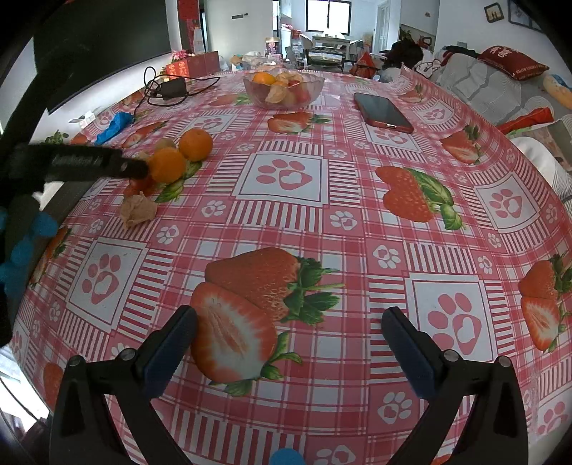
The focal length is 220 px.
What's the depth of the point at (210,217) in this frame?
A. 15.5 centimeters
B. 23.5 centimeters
A.

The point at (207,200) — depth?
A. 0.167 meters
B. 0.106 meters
A.

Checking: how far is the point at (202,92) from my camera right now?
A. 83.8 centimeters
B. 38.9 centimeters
B.

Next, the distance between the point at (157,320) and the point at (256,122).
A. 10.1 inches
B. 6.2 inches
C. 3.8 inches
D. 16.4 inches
A.

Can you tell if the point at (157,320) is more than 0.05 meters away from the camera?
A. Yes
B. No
A.

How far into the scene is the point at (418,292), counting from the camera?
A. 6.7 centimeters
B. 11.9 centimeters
B.

